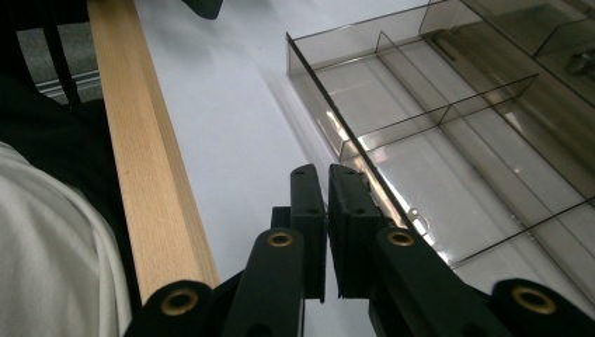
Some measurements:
The point at x=445, y=294 and the point at x=423, y=156 differ in depth, and the closer of them is the point at x=445, y=294.
The estimated distance from the point at x=135, y=83 to the point at x=233, y=238 is 15.3 cm.
Measured point to point, the point at x=563, y=163 and the point at x=423, y=156 are 7.7 cm apart.
As the crow flies, the point at x=445, y=294 to the point at x=350, y=68 is 18.2 cm.
